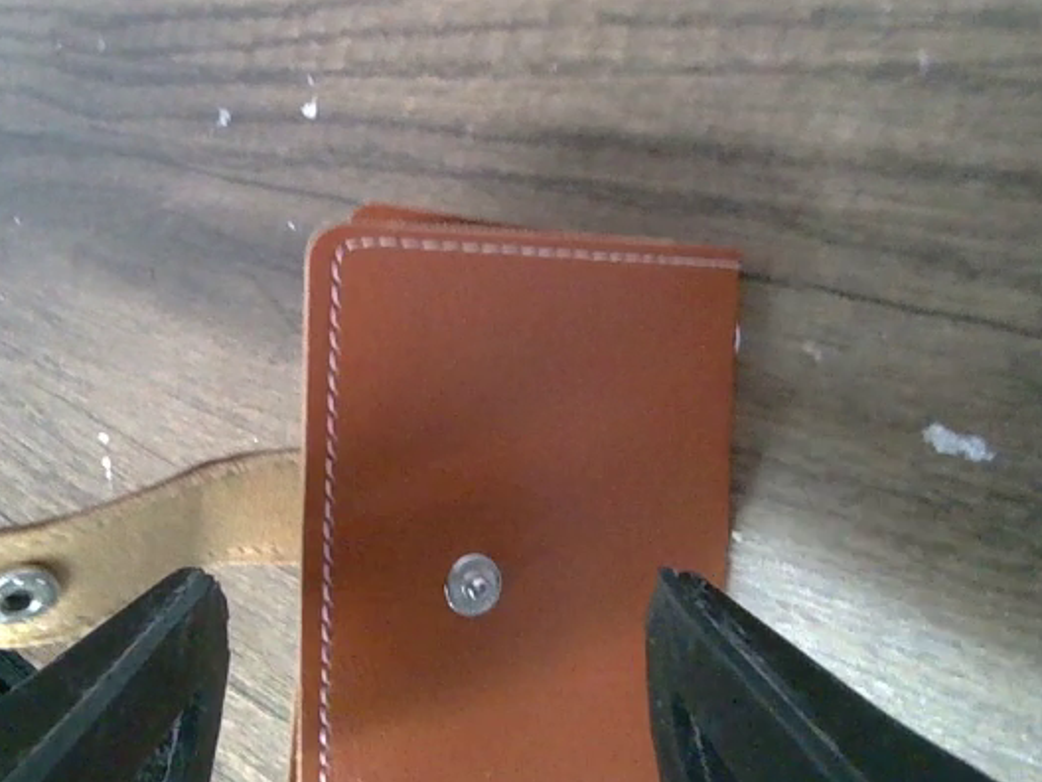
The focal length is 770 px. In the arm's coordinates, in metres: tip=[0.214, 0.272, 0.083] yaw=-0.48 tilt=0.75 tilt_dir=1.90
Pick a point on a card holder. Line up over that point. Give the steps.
Card holder: at (518, 390)
Where the gripper would land: (505, 586)
Gap right in the image ~ 0.003 m
Gap up in the image ~ 0.027 m
Image right, in the arm's axes = (cos(yaw), sin(yaw)) = (cos(-0.48), sin(-0.48)) = (0.887, -0.462)
Image up, in the arm's axes = (-sin(yaw), cos(yaw)) = (0.462, 0.887)
Move = gap right * image right + gap up * image up = 0.003 * (0.887, -0.462) + 0.027 * (0.462, 0.887) = (0.015, 0.023) m
Target = tip + move = (0.214, 0.272) + (0.015, 0.023) = (0.229, 0.295) m
Length of the move = sqrt(0.015**2 + 0.023**2) = 0.027 m
Lined up already (within 0.02 m)? 0.027 >= 0.02, so no
